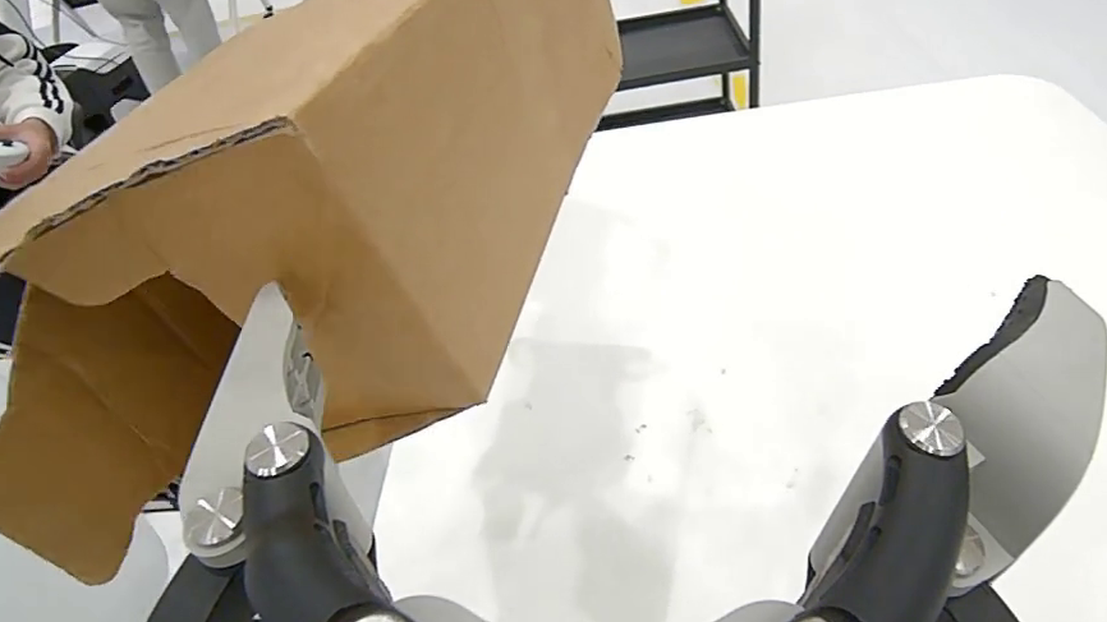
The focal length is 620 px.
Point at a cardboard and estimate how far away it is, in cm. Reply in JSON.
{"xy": [380, 153], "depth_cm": 12.5}
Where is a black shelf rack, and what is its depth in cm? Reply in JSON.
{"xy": [697, 41], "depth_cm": 145.8}
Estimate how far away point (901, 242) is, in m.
0.45
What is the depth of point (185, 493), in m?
0.09
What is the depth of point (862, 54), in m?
2.06
